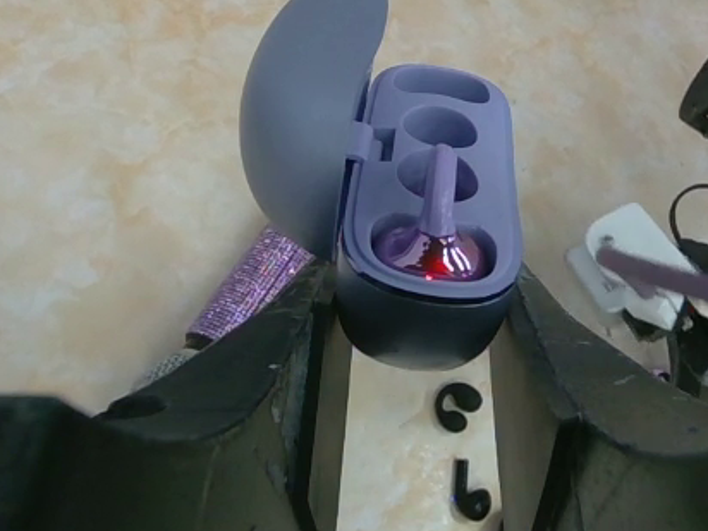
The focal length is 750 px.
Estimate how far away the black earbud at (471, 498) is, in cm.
36.8
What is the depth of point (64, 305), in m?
0.362
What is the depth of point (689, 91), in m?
0.352
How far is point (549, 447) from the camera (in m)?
0.063
